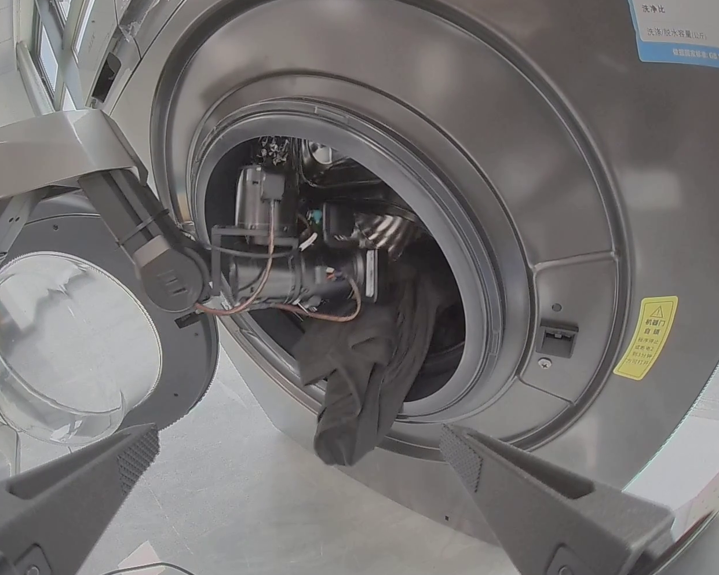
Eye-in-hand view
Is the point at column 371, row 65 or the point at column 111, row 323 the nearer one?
The point at column 371, row 65
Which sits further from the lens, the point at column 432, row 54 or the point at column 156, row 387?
The point at column 156, row 387
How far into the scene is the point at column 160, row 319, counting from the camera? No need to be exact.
About 14 inches
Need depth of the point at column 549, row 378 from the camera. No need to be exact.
About 7 inches
